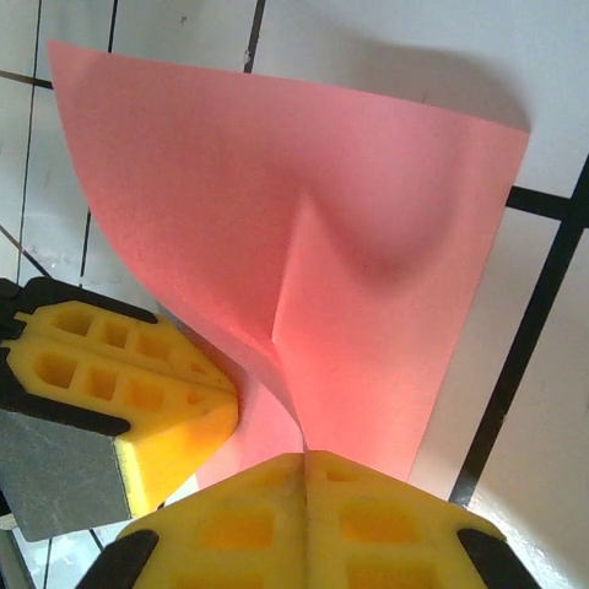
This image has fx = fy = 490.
Alignment to the pink paper at (311, 221), two components please: lateral and vertical. Use m. A rough figure will do.
Answer:
right by 0.00, then up by 0.03
Looking down the gripper's axis, how far ahead of the tips is the pink paper at (311, 221) in m? A rough figure will do. Just the number.
Answer:
0.05
